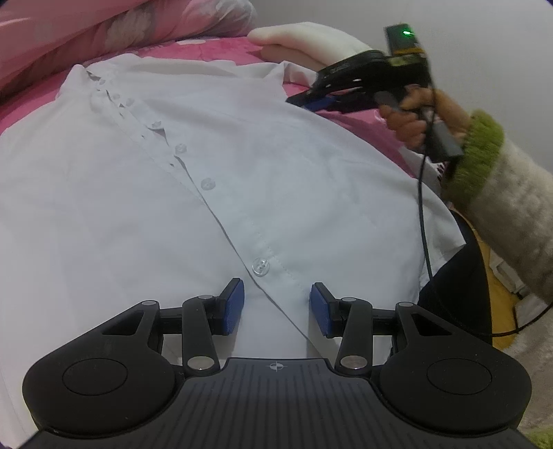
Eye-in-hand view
Query: Find the distance between point (453, 165) and the camera.
Result: 0.262 m
Query: Depth to point (106, 333), please.
Result: 0.073 m
Query: I need to know if point (143, 305) is closer than 0.2 m to the camera. Yes or no?
Result: Yes
Query: i need the depth for point (61, 314)
Result: 0.110 m
Query: hey which is further back, point (208, 75) or point (141, 98)
Result: Point (208, 75)
